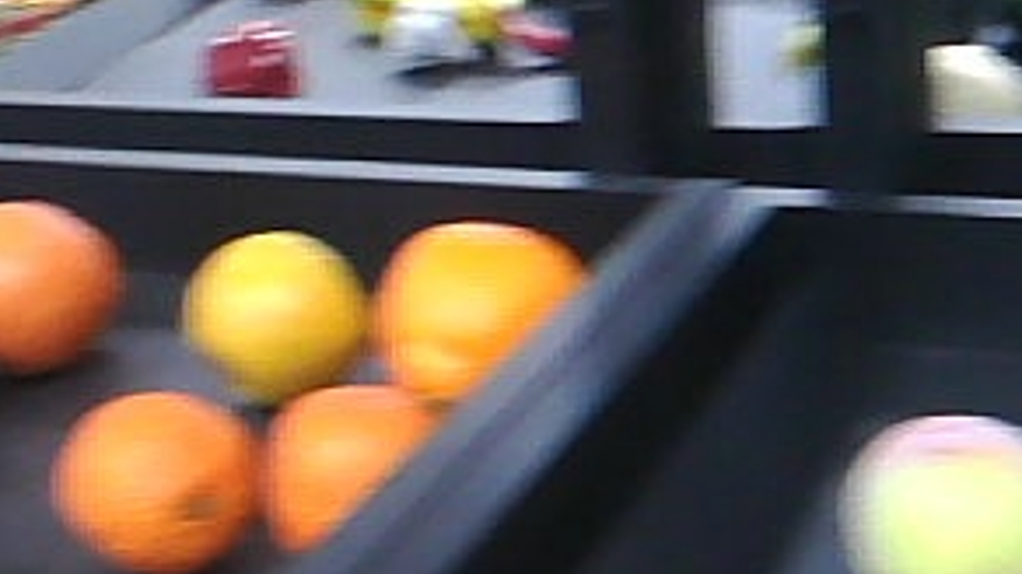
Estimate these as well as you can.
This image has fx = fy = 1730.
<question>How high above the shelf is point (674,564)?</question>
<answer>roughly 0.0 inches</answer>
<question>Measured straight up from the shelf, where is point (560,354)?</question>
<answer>roughly 2.5 inches</answer>
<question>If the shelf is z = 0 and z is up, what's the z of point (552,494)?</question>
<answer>roughly 2.1 inches</answer>
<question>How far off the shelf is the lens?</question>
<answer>roughly 14.0 inches</answer>
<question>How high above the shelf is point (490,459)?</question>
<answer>roughly 2.6 inches</answer>
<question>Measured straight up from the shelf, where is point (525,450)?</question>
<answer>roughly 2.6 inches</answer>
